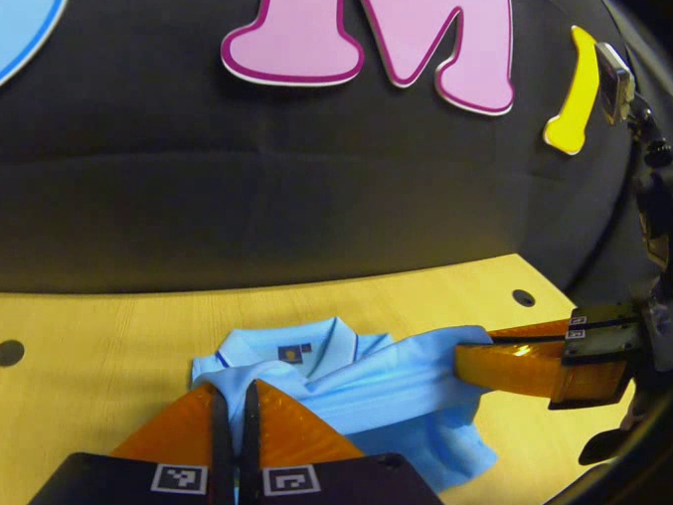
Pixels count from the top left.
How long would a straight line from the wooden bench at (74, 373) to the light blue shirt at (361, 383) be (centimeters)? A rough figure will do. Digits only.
33

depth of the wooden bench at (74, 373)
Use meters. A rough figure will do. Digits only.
0.25

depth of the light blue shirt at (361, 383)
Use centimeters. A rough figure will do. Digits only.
17

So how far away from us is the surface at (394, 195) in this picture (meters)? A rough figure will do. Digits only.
0.37

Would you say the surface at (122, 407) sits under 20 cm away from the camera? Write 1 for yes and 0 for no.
0

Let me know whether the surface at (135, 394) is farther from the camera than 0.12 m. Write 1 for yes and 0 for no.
1

